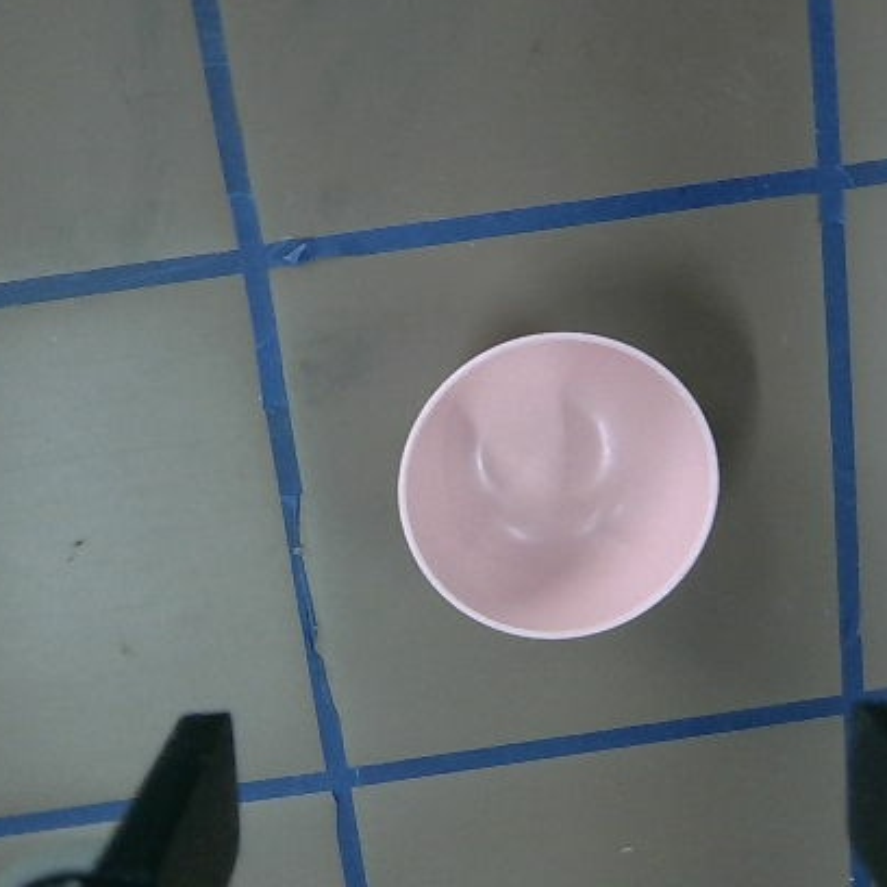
- Would you mind estimating how wide the bowl near <559, 461> is? Answer in cm. A rough figure will do. Tell me briefly.
- 12 cm
- Distance of the bowl near <559, 461> from the lens? Answer in cm. A rough figure will do. Tell me briefly.
- Looks like 42 cm.
